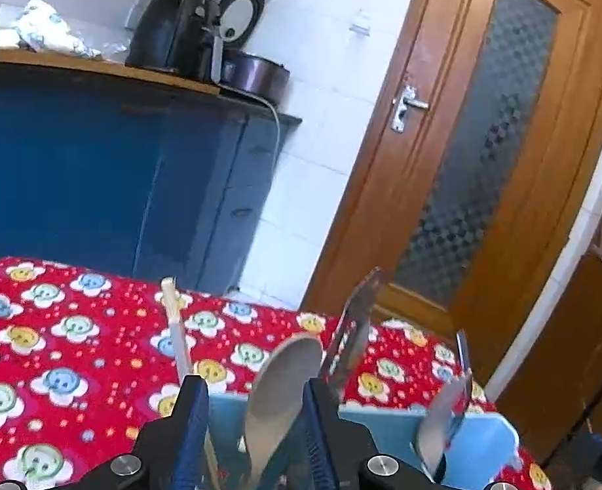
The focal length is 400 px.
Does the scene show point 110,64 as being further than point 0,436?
Yes

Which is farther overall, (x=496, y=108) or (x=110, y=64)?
(x=496, y=108)

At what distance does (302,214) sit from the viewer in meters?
1.618

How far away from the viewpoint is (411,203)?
146.8cm

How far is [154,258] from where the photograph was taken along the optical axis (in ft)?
3.403

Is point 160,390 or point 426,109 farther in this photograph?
point 426,109

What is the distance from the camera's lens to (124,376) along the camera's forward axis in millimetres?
272

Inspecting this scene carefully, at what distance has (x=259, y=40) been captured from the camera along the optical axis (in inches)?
59.55

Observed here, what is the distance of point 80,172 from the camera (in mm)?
656

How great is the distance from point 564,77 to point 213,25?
125.2cm

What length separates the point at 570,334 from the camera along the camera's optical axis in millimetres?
1141

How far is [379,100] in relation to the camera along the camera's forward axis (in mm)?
1424

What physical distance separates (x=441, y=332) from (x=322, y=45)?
121.4cm

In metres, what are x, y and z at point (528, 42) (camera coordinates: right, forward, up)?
(0.864, 1.209, 0.768)

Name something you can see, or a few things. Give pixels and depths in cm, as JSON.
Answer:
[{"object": "spoon", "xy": [278, 405], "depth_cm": 14.6}, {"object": "red flowered tablecloth", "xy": [19, 392], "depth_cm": 21.0}, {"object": "light blue utensil holder", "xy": [478, 445], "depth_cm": 21.1}, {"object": "knife", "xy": [354, 333], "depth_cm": 16.2}, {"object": "wooden door", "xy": [478, 128], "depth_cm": 134.1}]

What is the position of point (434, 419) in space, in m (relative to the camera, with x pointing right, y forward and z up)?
(0.069, 0.181, -0.085)

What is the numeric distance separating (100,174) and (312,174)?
975 mm

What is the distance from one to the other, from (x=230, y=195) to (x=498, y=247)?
39.24 inches
